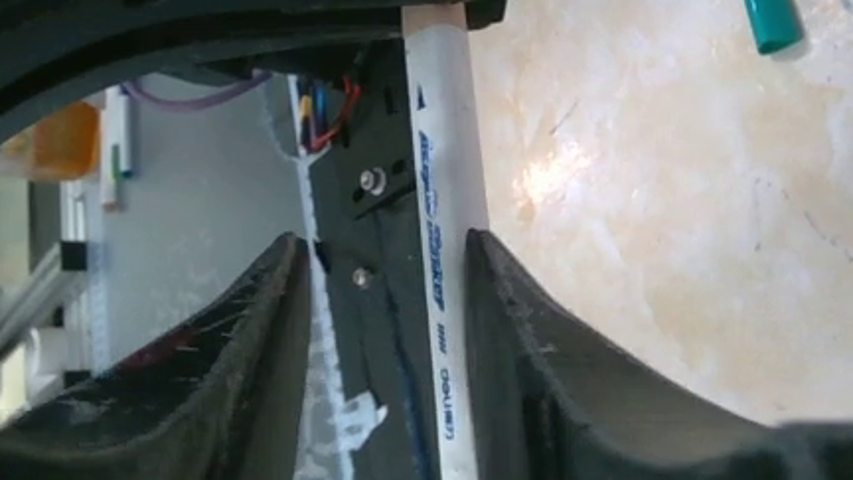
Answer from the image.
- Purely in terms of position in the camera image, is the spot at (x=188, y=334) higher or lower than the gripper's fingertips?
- lower
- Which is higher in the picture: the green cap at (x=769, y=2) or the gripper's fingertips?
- the green cap at (x=769, y=2)
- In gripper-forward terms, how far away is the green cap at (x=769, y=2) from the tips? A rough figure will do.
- roughly 12 cm
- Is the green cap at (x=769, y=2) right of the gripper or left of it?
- right
